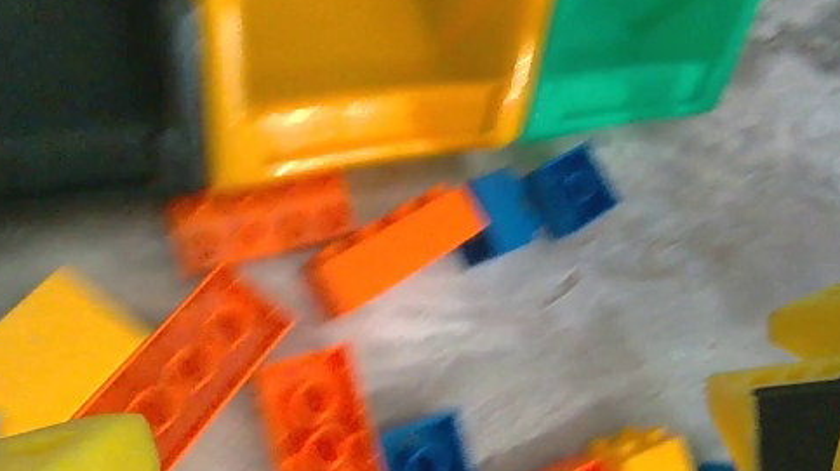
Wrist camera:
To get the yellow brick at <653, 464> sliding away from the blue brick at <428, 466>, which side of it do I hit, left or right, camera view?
Left
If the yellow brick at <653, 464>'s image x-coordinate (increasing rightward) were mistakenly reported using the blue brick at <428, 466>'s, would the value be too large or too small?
Too small
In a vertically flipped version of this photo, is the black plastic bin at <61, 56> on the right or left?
Left
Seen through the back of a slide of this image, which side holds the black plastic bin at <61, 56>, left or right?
Right
